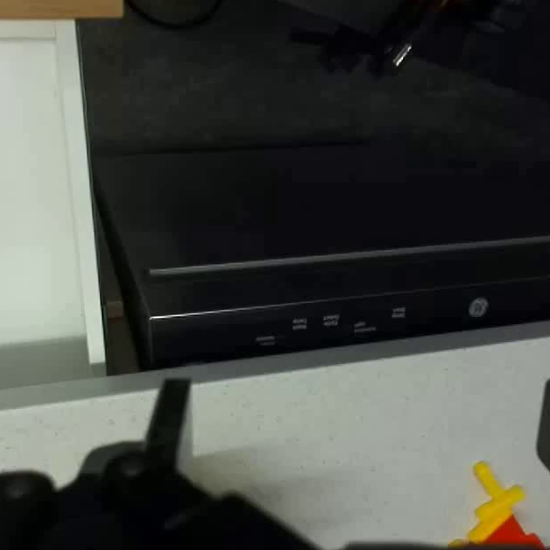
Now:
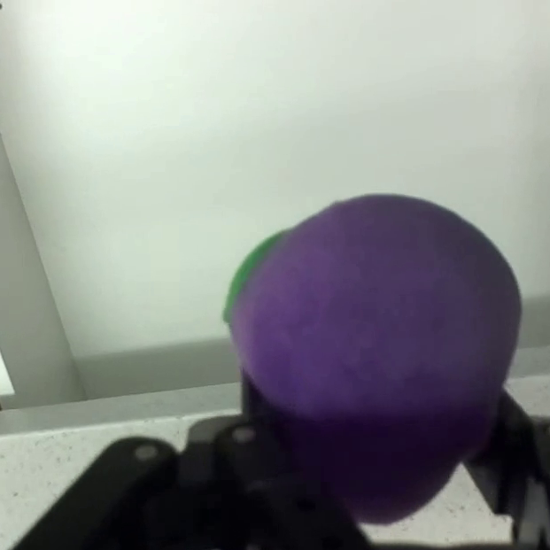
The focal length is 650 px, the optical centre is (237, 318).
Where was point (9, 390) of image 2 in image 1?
out of view
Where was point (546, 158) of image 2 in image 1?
[60, 247]
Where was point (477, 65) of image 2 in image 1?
[5, 181]
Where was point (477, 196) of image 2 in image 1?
[14, 269]
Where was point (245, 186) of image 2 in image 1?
out of view
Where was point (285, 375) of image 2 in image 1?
moved
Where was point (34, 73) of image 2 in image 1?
out of view
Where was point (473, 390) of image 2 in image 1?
moved
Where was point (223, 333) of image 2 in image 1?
out of view
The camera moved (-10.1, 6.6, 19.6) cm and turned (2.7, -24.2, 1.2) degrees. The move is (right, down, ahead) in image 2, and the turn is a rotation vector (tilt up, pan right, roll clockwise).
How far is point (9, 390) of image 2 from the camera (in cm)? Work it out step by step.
In image 1: out of view, so can't triangulate
Depth by eye ≈ 41.4 cm
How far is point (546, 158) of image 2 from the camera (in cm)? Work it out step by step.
In image 1: (60, 247)
Lens distortion: small
With the camera's turn undone = (60, 247) rotated by (-2.7, 24.2, -1.2) degrees = (339, 280)
Parallax in x = 339 − 546 = -207 px
Pixels from centre = 339 − 237 = 102 px
Depth = (focal length × move right − pixels from centre × move ahead) / parallax = (650 × (-10.1) − 102 × 19.6) / (-207) = (-6565 − 1999.2) / (-207) = -8564.2 / (-207) = 41.4 cm
